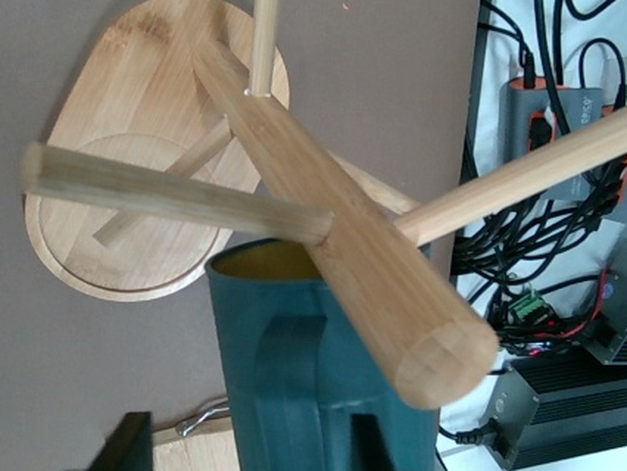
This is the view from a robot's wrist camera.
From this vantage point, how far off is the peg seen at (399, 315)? Maybe 122 mm.
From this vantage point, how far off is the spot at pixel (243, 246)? Maybe 202 mm.
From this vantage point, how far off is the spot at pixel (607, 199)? Maybe 480 mm.
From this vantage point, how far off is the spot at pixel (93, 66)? Maybe 328 mm.
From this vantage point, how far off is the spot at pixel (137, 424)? Maybe 145 mm.
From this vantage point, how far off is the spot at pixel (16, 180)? Maybe 354 mm.
